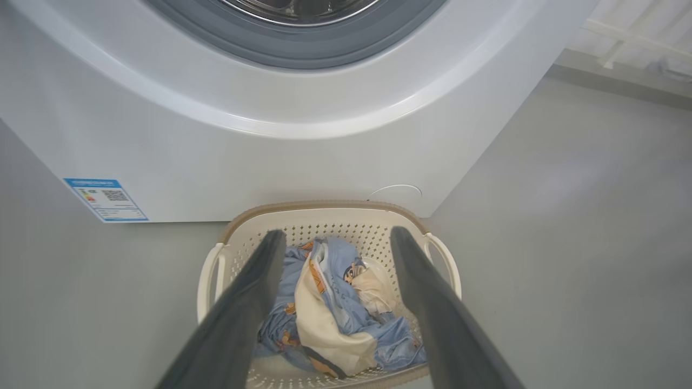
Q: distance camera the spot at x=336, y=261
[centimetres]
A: 36.9 cm
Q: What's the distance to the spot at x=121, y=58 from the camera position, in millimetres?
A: 239 mm
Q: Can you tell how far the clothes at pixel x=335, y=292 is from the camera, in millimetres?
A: 348 mm
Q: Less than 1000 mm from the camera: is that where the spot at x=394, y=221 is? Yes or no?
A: Yes
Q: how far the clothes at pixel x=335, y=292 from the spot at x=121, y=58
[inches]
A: 13.3 in
